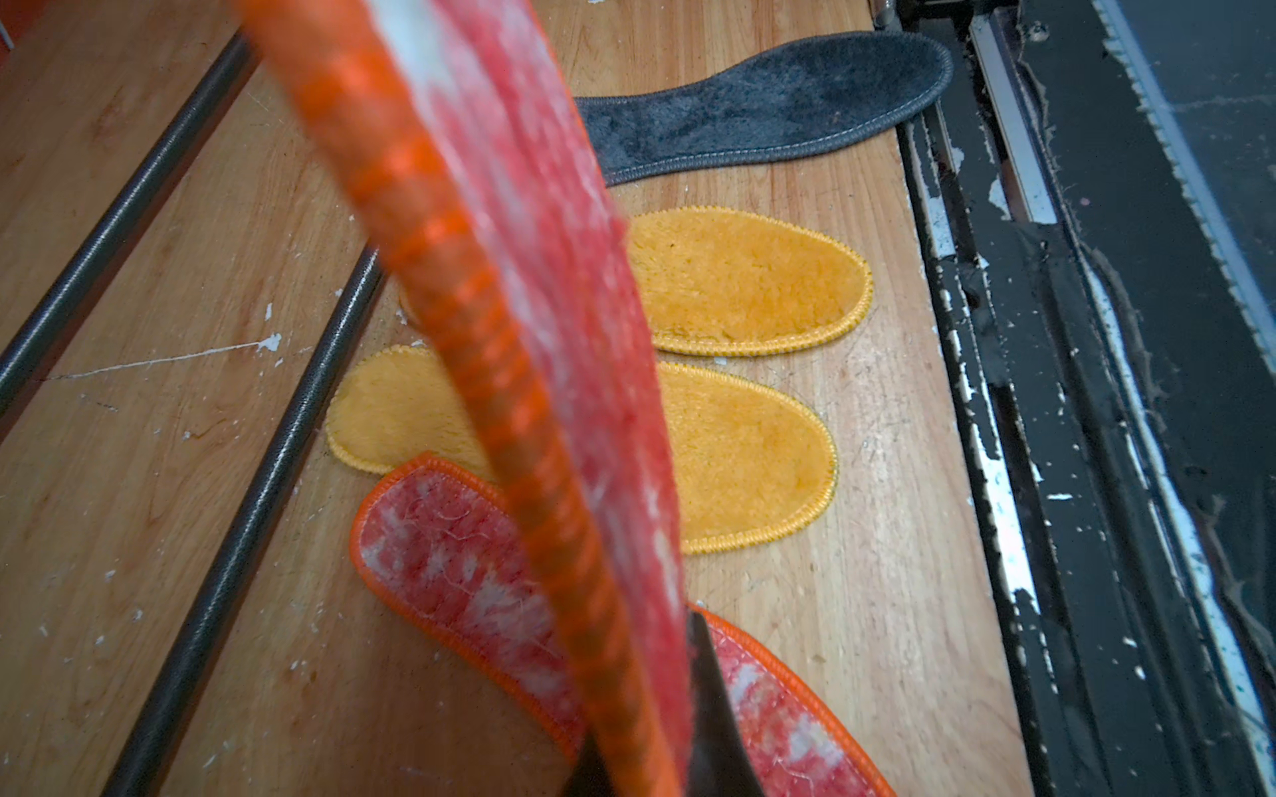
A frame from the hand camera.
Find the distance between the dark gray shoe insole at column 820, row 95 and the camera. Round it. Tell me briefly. About 0.25 m from the camera.
